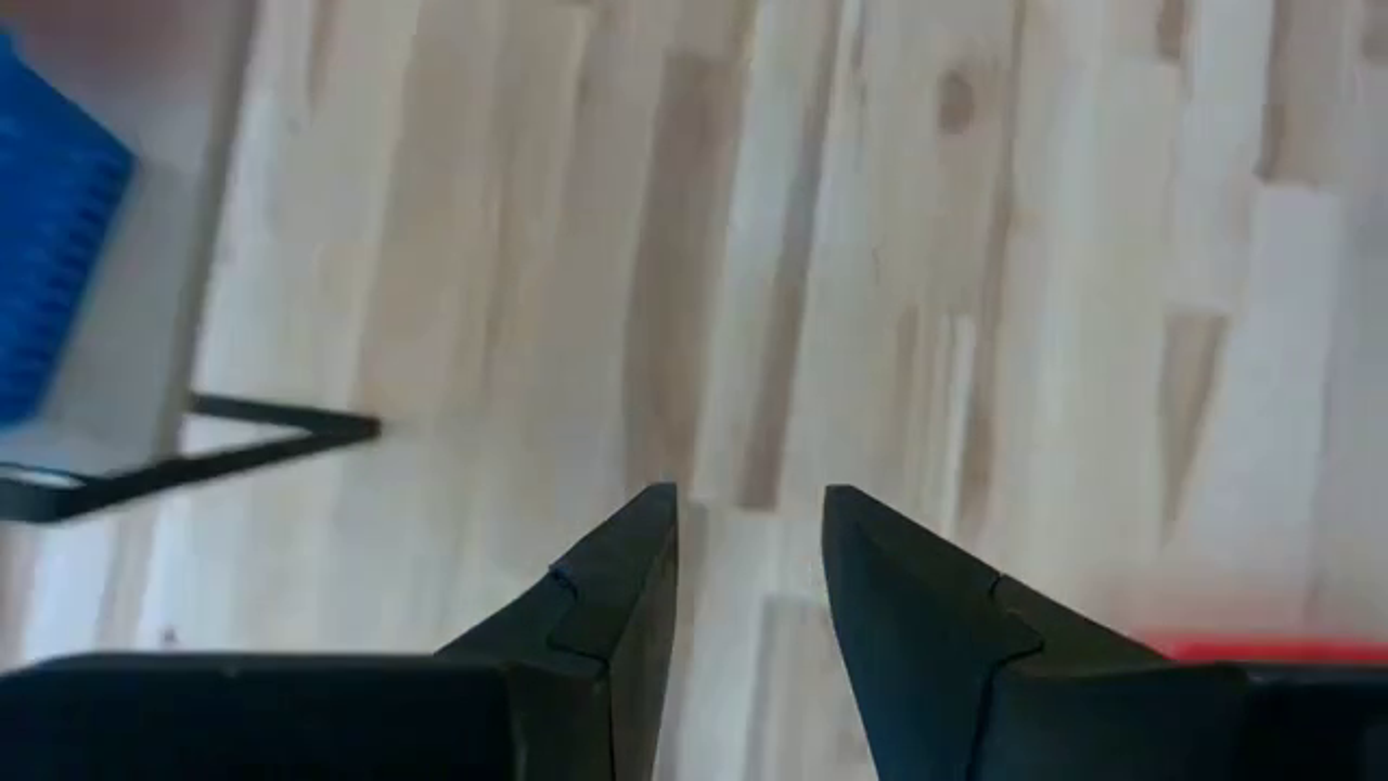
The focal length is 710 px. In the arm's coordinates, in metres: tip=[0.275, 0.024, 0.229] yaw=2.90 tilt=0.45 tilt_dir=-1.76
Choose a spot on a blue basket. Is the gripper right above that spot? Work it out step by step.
Blue basket: pixel (66, 161)
Going straight down, the gripper lands at: (734, 482)
Error right in the image ~ -0.184 m
Error up in the image ~ 0.091 m
Image right, in the arm's axes = (cos(yaw), sin(yaw)) = (cos(2.90), sin(2.90)) = (-0.971, 0.239)
Image up, in the arm's axes = (-sin(yaw), cos(yaw)) = (-0.239, -0.971)
Move = error right * image right + error up * image up = -0.184 * (-0.971, 0.239) + 0.091 * (-0.239, -0.971) = (0.157, -0.132) m
Target = tip + move = (0.275, 0.024) + (0.157, -0.132) = (0.432, -0.108) m
Distance to move = sqrt(0.157**2 + (-0.132)**2) = 0.205 m
Lined up (within 0.02 m)? 0.205 >= 0.02, so no
